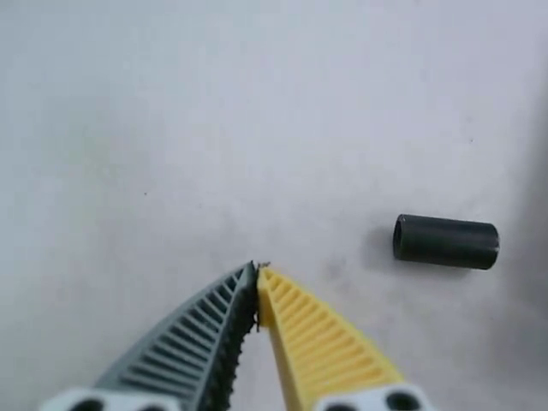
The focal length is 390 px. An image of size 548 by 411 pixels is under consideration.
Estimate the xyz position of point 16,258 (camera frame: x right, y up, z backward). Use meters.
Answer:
(-0.108, -0.021, -0.162)

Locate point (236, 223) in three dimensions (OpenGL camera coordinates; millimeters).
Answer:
(-16, -7, -162)

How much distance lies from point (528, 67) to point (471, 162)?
0.192 feet

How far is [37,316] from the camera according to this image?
0.154 metres

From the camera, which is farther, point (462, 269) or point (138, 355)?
point (462, 269)

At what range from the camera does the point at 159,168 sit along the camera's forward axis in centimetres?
17.2

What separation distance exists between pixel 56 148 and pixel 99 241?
5.2 cm

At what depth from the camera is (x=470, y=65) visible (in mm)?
182

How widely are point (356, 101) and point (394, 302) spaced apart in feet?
0.298

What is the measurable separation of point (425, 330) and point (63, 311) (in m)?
0.140

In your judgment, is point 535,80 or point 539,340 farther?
point 535,80

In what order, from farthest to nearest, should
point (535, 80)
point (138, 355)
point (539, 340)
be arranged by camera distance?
point (535, 80), point (539, 340), point (138, 355)

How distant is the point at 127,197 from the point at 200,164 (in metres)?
0.035

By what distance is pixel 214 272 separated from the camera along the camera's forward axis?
15.6cm

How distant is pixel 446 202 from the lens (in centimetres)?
16.0

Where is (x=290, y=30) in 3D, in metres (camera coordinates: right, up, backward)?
(0.008, 0.088, -0.194)

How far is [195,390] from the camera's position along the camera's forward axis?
8.1 cm

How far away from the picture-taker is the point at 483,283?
5.87 inches

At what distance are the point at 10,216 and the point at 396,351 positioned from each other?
169 mm

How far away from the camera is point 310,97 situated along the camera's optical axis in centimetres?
18.1

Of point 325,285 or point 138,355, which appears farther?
point 325,285

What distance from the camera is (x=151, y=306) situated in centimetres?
15.2

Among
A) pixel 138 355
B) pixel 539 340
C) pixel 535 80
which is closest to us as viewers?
pixel 138 355
